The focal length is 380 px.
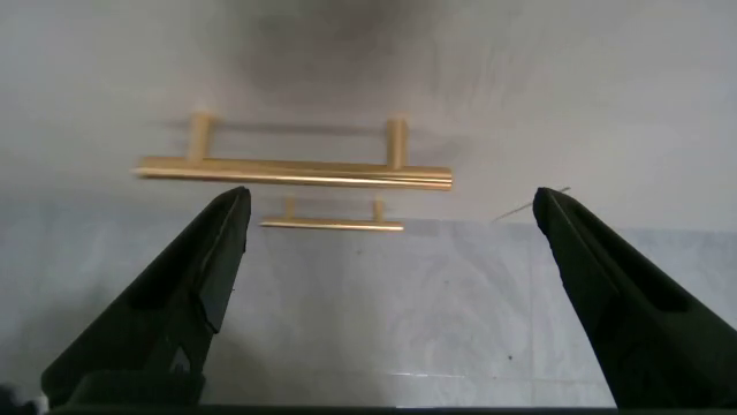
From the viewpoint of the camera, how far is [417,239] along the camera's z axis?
1.980 feet

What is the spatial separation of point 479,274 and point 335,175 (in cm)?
44.7

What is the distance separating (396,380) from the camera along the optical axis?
1.856 ft

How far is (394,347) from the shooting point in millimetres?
575

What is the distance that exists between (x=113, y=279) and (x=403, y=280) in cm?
45.9

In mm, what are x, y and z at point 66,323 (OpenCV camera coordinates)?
(-466, 182, 586)

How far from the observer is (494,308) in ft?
1.926

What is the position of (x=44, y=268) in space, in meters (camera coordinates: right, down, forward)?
(-0.512, 0.098, 0.599)

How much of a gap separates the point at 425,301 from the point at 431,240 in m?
0.096

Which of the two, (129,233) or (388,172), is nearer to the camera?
(388,172)

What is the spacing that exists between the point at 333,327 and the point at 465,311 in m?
0.206

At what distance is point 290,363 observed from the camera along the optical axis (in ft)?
1.878

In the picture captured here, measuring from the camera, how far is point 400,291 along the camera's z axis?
59.0cm

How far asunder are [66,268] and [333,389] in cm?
46.5

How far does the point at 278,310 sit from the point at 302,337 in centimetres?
5.5

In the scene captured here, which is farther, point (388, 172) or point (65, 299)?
point (65, 299)

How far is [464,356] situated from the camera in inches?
22.57

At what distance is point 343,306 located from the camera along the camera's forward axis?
0.586 metres

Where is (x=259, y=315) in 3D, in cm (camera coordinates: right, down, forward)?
(-16.4, 16.8, 58.4)

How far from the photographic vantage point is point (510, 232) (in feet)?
1.997

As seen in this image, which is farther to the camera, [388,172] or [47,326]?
[47,326]
